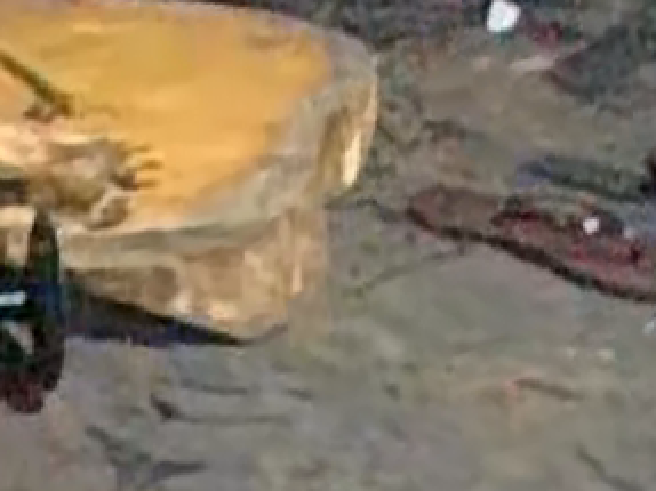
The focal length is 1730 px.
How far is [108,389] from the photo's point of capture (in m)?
1.26

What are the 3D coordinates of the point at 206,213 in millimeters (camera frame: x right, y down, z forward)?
(-98, -26, 1405)

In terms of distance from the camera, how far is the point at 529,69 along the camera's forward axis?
2.04 m

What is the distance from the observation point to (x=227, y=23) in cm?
172.2

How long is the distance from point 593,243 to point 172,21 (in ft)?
1.47

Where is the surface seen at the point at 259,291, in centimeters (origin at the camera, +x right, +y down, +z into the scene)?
(-5.4, 3.5, 135.6)

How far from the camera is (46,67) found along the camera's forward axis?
5.312ft

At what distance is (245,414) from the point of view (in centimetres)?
126.4

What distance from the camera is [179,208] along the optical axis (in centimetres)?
143.3

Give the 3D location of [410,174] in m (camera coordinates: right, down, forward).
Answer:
(0.077, -0.067, 1.633)

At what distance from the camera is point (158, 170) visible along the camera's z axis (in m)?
1.45

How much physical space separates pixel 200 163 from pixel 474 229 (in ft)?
0.87

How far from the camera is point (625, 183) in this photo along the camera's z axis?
63.35 inches

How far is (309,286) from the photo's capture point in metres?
1.40

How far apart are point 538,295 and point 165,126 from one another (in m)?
0.37
